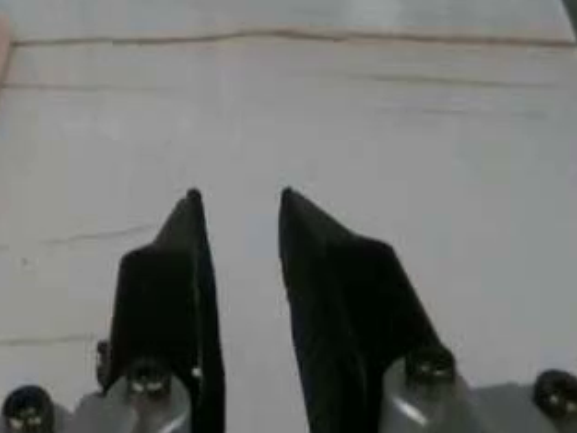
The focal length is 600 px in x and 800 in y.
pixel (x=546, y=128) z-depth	28 centimeters
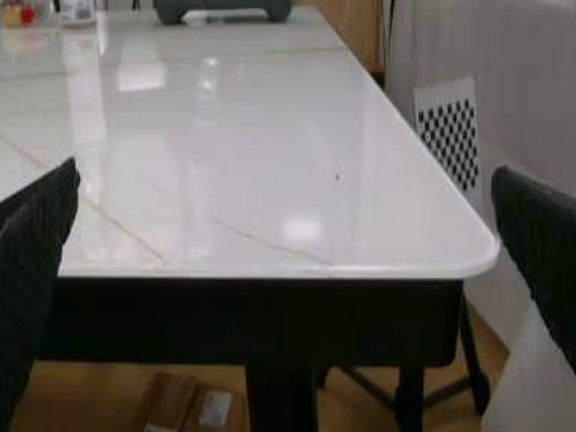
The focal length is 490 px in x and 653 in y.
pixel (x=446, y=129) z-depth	95 centimeters
